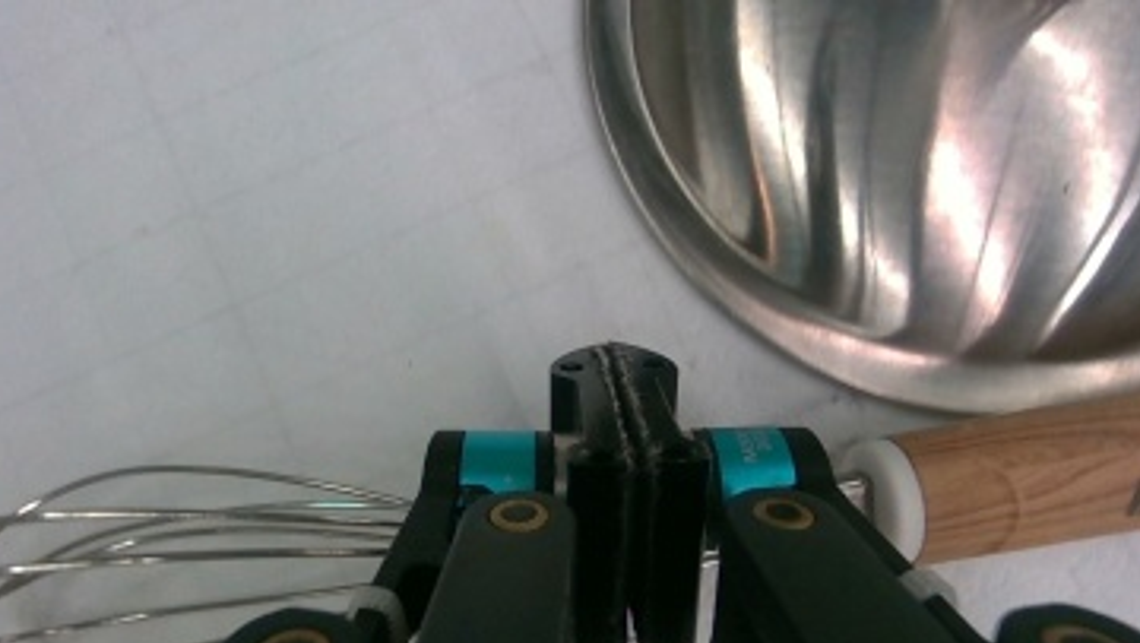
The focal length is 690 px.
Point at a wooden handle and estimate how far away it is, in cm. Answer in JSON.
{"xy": [1046, 476], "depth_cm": 10.4}
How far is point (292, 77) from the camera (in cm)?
13.0
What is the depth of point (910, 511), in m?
0.10
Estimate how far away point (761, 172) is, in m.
0.12
